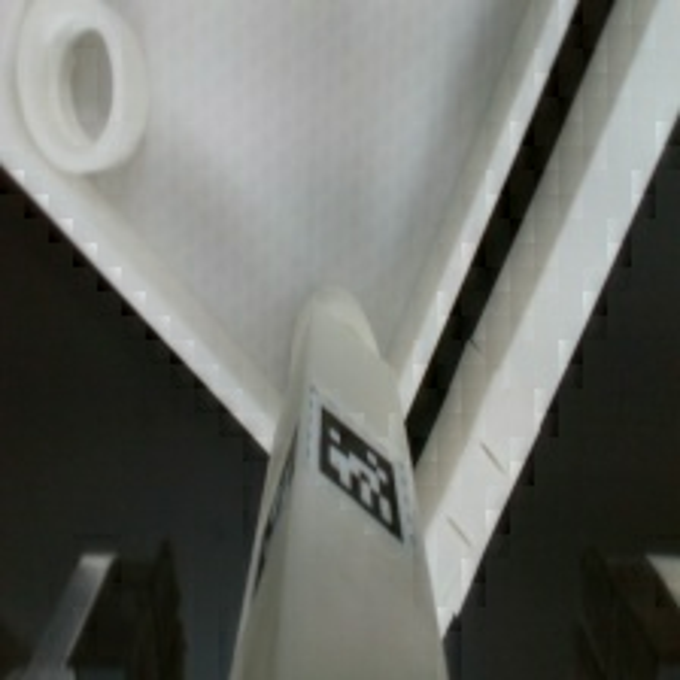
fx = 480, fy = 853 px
depth reading for point (317, 411) = 0.113 metres
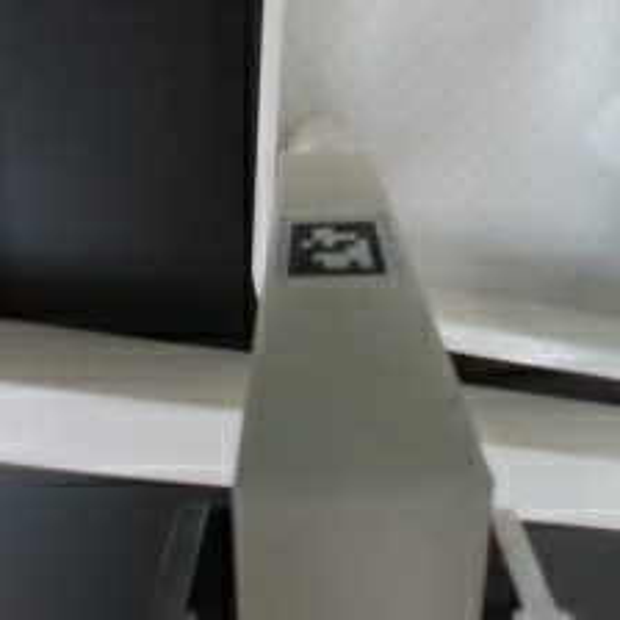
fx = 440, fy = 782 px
depth reading for point (29, 471) = 0.205 metres
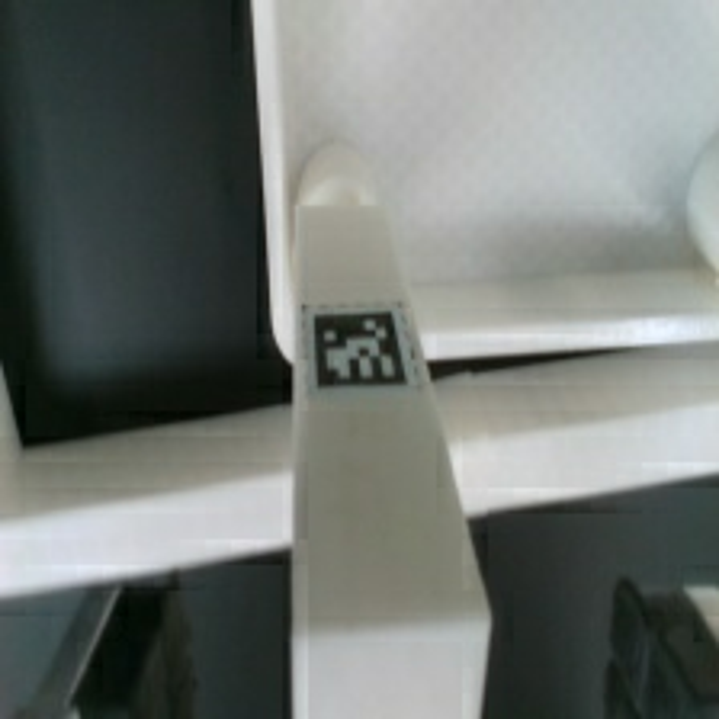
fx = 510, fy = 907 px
depth reading for point (8, 113) = 0.188 metres
